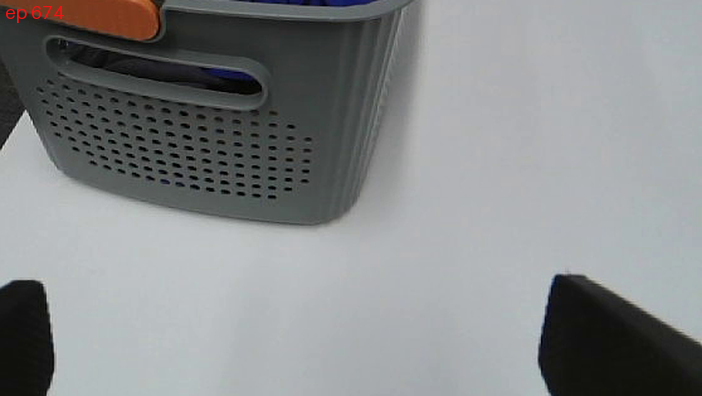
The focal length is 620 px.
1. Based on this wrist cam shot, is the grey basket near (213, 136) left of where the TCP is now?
Yep.
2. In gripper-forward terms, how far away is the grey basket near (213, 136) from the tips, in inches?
Roughly 9.5 inches.
